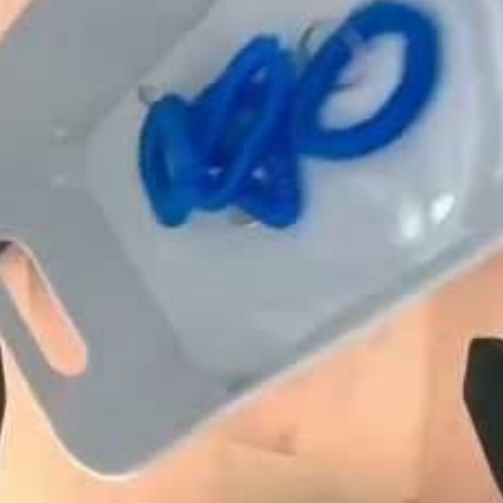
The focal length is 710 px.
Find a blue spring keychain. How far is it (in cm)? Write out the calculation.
Position in the image: (222, 143)
Edge pixels: (153, 208), (436, 28)
Size in pixels = sqrt((436 - 153)^2 + (208 - 28)^2) = 335 px
Physical size ≈ 11.4 cm
Depth = focal length * physical size / size in pixels = 710 * 11.4 / 335 = 24.2 cm
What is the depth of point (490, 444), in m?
0.10
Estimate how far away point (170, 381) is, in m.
0.27
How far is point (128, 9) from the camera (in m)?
0.24
